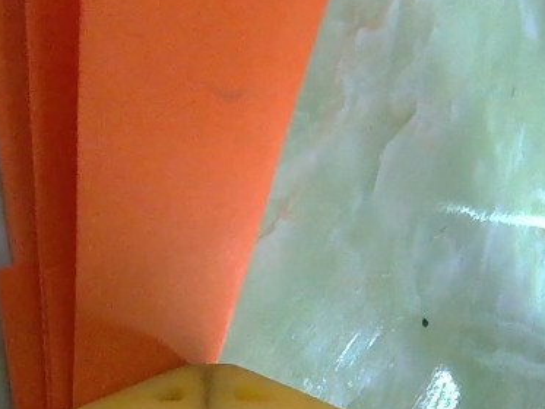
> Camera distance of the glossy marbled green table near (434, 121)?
15.5 centimeters
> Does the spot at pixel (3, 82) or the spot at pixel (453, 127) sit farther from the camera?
the spot at pixel (453, 127)
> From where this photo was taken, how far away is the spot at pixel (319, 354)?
12.6 centimeters
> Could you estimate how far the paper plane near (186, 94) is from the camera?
8.1 centimeters
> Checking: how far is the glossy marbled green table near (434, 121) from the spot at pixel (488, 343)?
9.3 centimeters
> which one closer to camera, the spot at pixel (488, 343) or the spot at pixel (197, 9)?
the spot at pixel (197, 9)
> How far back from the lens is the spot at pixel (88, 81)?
6.9 centimeters
